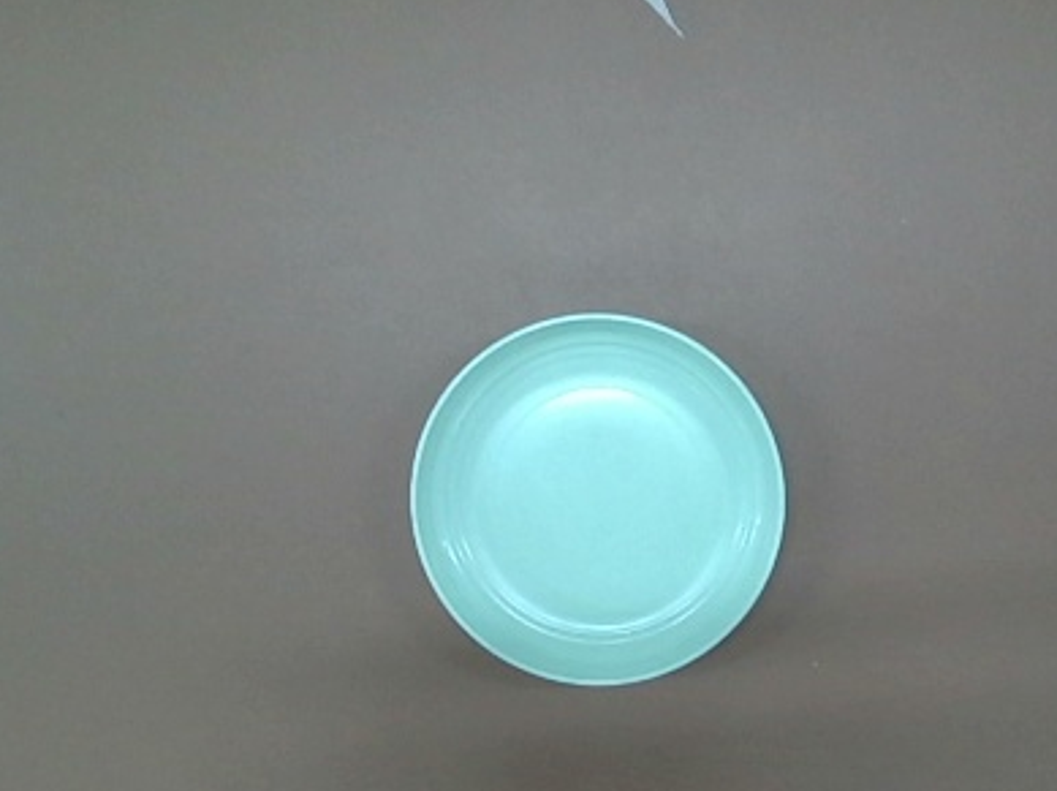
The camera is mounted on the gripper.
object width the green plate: 8 in
